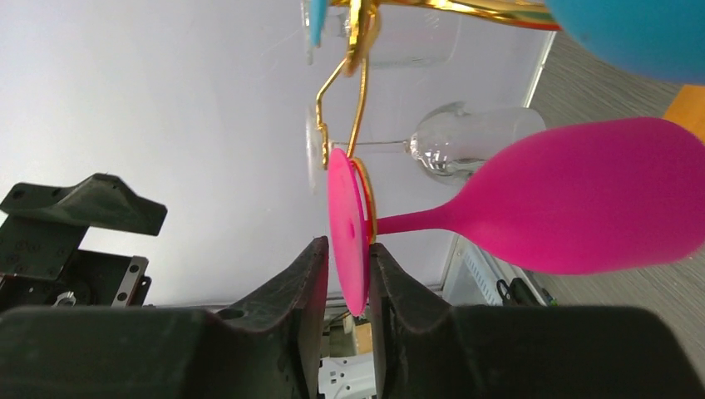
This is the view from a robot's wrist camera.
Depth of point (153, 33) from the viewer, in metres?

Roughly 0.480 metres.

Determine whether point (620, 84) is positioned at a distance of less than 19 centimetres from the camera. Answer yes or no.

no

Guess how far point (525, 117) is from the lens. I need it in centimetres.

28.0 centimetres from the camera.

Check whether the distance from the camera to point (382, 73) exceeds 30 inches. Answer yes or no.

no

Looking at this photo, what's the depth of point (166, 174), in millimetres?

Maybe 609 millimetres.

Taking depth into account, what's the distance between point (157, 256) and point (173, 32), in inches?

approx 17.3 inches

